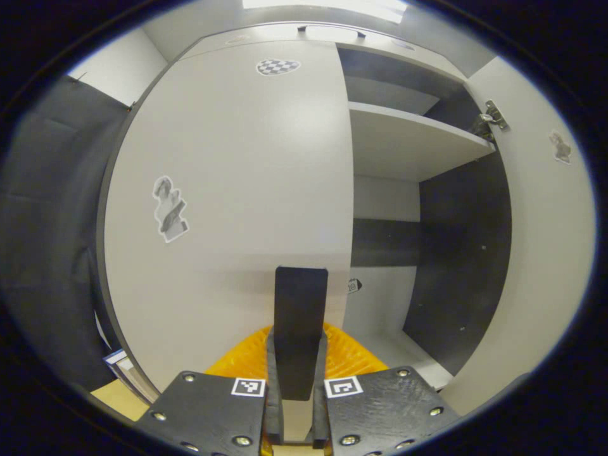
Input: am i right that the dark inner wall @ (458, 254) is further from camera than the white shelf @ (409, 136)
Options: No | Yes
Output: Yes
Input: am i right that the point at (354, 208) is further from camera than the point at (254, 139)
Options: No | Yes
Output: Yes
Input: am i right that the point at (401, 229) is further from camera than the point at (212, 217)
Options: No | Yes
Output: Yes
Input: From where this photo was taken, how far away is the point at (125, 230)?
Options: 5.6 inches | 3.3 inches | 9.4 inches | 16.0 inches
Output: 5.6 inches
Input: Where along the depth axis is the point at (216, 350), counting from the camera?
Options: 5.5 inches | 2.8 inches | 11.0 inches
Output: 5.5 inches
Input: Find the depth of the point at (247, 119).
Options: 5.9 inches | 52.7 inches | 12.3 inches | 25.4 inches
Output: 5.9 inches
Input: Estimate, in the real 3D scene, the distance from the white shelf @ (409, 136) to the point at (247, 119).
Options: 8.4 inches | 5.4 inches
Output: 8.4 inches
